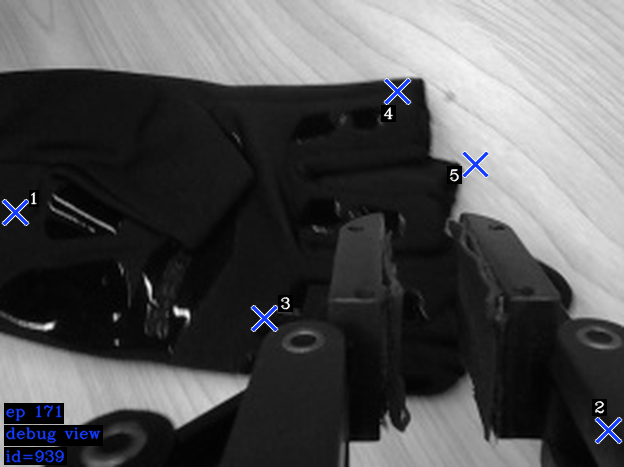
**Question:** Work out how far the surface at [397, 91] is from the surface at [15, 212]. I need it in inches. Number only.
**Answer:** 5.2

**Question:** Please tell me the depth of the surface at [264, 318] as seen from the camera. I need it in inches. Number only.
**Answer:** 5.9

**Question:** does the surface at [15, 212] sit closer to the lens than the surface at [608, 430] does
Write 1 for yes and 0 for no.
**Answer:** 0

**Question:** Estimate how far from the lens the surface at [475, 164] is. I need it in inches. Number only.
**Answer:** 6.4

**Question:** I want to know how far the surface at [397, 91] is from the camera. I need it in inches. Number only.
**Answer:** 6.6

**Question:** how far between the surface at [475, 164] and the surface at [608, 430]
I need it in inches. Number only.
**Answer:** 4.8

